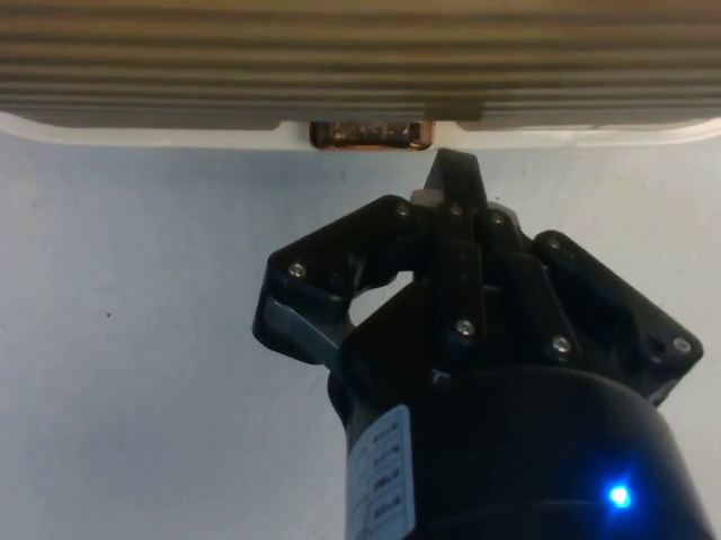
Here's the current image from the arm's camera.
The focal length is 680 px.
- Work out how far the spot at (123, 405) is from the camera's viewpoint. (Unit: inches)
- The spot at (123, 405) has a depth from the camera of 18.4 inches.
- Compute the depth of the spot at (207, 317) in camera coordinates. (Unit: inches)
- The camera sees the spot at (207, 317) at a depth of 17.4 inches.
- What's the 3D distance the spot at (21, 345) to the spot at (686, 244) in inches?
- Taking depth into account, the spot at (21, 345) and the spot at (686, 244) are 16.7 inches apart.
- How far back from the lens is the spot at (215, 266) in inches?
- The camera depth at the spot at (215, 266) is 16.8 inches.
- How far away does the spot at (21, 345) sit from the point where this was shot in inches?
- The distance between the lens and the spot at (21, 345) is 17.6 inches.
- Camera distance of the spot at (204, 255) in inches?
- The camera is separated from the spot at (204, 255) by 16.7 inches.
